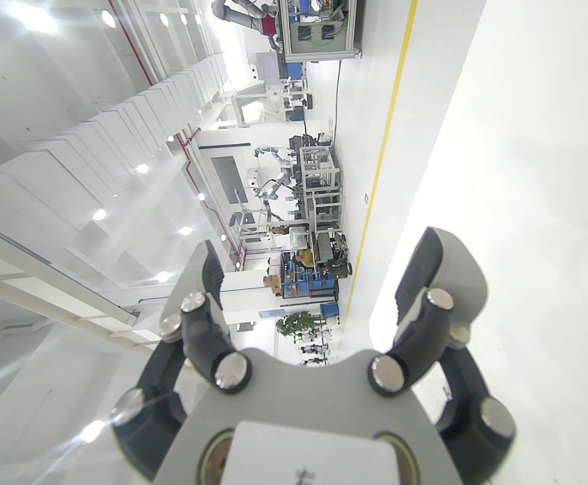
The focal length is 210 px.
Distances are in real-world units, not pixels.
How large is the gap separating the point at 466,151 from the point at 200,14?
8.073m

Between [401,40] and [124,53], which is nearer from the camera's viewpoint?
[401,40]

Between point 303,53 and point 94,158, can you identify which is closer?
point 303,53

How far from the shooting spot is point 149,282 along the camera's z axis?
17.083 ft

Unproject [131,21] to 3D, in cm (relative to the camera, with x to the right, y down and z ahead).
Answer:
(-374.8, -426.7, 421.5)

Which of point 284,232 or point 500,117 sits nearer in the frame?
point 500,117

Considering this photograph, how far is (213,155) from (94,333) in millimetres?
5155

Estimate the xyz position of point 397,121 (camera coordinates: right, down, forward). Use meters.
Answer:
(0.762, -0.941, 1.811)

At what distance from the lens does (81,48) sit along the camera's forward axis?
12.257 feet

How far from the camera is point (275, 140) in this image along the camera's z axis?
625.3 cm

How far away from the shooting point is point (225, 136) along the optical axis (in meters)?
6.234

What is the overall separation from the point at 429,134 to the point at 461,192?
4.551 feet

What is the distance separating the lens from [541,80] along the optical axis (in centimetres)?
18.2

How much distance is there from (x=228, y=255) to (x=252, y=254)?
88.5 cm

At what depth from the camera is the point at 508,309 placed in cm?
23.5

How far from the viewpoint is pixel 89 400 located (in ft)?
11.927

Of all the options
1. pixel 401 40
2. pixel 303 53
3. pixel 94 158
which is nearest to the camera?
pixel 401 40

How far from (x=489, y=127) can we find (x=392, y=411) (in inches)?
12.14

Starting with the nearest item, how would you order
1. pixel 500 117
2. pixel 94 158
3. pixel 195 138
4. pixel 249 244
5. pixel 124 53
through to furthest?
pixel 500 117 → pixel 94 158 → pixel 124 53 → pixel 195 138 → pixel 249 244

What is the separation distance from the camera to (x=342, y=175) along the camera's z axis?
4047 mm

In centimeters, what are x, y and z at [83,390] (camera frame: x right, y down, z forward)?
(-406.3, 290.3, 360.5)

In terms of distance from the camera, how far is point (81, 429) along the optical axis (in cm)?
336.4

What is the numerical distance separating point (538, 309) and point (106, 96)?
654.2 centimetres
